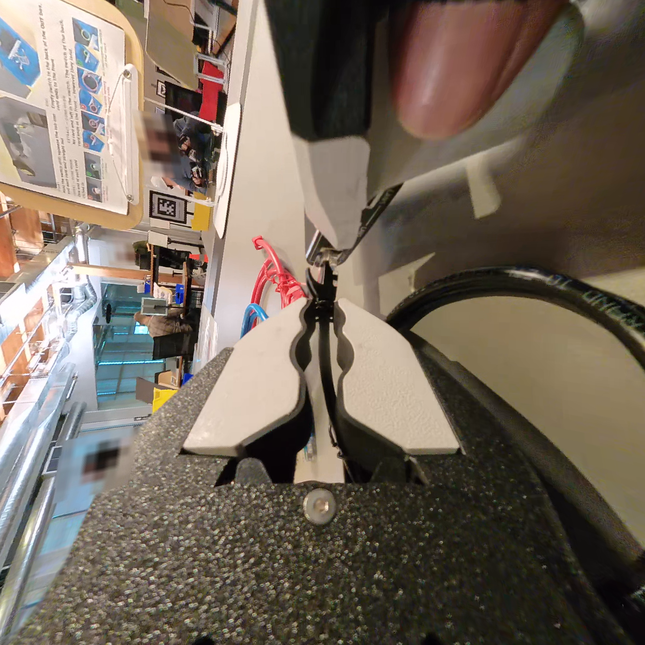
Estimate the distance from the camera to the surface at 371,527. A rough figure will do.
5cm
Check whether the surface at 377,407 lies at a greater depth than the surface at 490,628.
yes
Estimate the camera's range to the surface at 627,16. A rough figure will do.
7cm
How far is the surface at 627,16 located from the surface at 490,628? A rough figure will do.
14cm
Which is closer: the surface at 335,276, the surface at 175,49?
the surface at 335,276
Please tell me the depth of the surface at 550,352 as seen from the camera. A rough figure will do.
8cm
